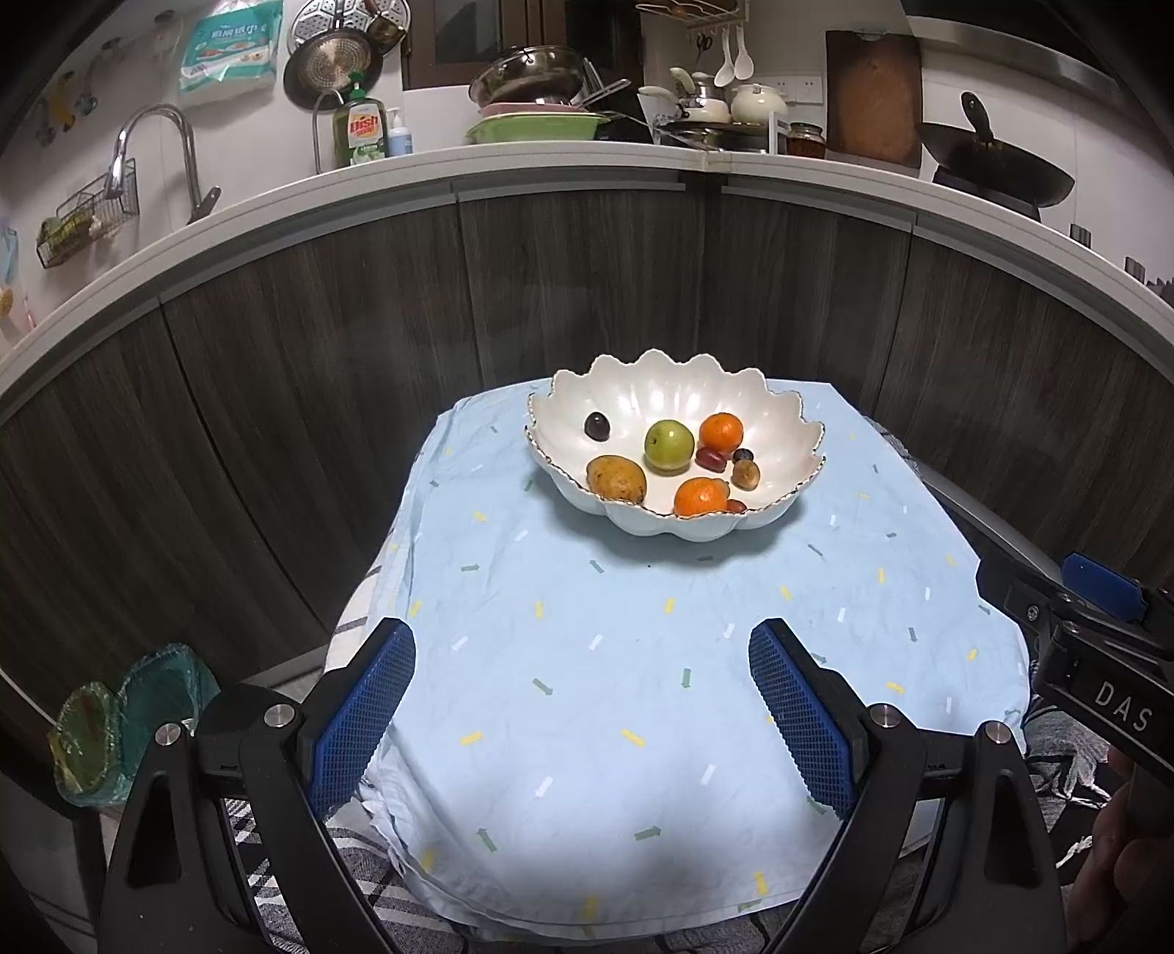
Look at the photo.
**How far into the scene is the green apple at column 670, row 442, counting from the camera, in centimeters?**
41.0 centimeters

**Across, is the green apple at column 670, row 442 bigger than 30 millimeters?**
Yes

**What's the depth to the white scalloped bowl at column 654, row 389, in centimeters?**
50.7 centimeters

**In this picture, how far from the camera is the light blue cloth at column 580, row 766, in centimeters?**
23.1 centimeters

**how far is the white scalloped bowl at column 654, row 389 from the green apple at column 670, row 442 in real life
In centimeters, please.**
12.2 centimeters

